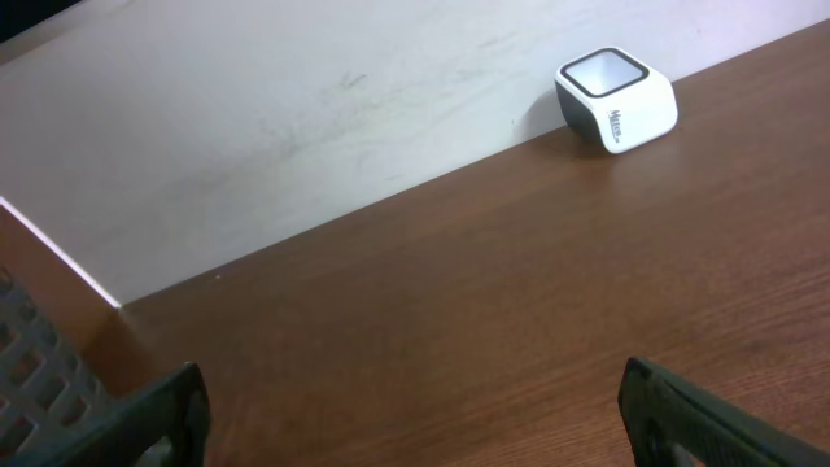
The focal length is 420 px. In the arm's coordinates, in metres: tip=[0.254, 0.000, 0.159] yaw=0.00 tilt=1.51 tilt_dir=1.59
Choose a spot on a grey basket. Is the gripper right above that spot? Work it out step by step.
Grey basket: at (53, 395)
Where the gripper would land: below the image
Gap right in the image: about -0.278 m
Gap up in the image: about 0.119 m
Image right, in the arm's axes = (cos(yaw), sin(yaw)) = (cos(0.00), sin(0.00)) = (1.000, 0.000)
Image up, in the arm's axes = (-sin(yaw), cos(yaw)) = (0.000, 1.000)
Move = gap right * image right + gap up * image up = -0.278 * (1.000, 0.000) + 0.119 * (0.000, 1.000) = (-0.278, 0.119) m
Target = tip + move = (0.254, 0.000) + (-0.278, 0.119) = (-0.024, 0.119) m
Distance to move = sqrt((-0.278)^2 + 0.119^2) = 0.302 m
Lined up (within 0.02 m)? 0.302 >= 0.02, so no
